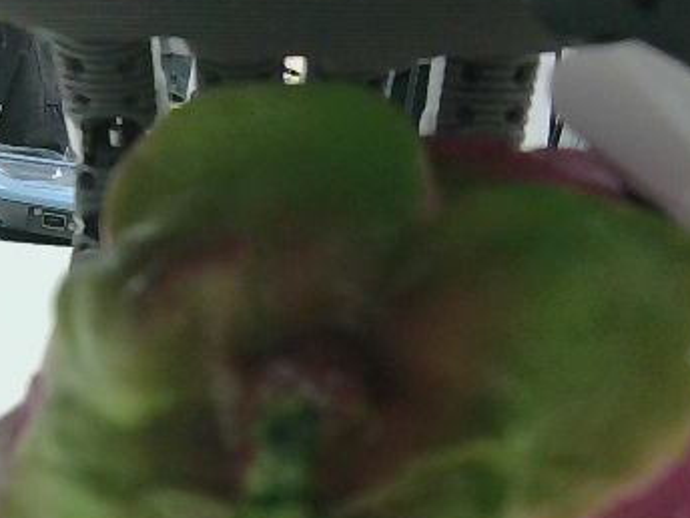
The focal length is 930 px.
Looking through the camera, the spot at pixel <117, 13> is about 88mm away.
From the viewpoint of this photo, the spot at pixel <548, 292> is 78mm away.
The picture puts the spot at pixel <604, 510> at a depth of 78mm.
